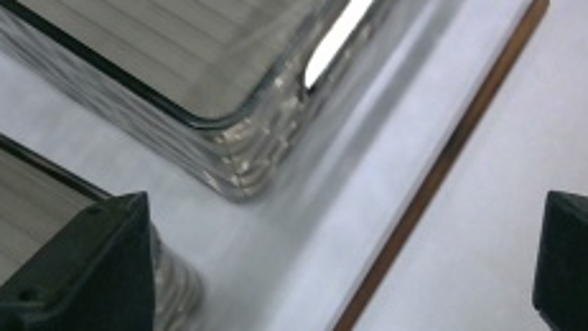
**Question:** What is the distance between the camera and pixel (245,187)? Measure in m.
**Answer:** About 0.189 m.

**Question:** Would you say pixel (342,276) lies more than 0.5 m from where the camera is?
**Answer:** no

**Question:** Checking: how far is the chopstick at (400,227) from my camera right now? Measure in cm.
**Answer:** I'd say 20.0 cm.

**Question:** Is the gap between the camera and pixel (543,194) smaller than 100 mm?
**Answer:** no

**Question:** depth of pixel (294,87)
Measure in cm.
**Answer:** Roughly 16.2 cm.

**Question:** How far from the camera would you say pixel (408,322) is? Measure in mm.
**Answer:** Pixel (408,322) sits about 190 mm away.

